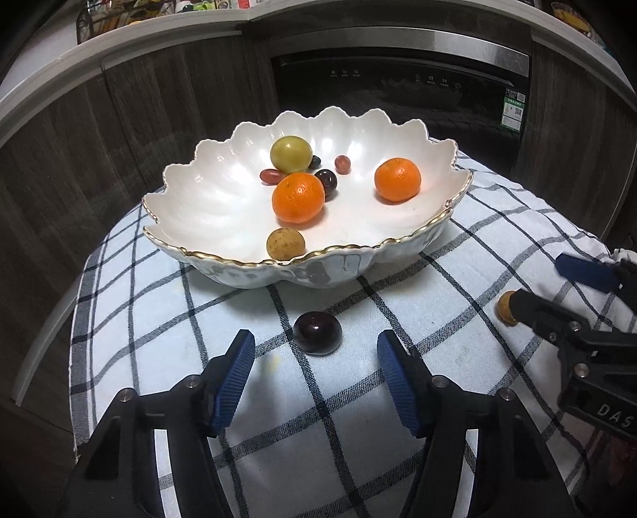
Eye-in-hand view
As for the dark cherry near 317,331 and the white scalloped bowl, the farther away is the white scalloped bowl.
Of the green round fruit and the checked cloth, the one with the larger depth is the green round fruit.
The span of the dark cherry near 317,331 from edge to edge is 3cm.
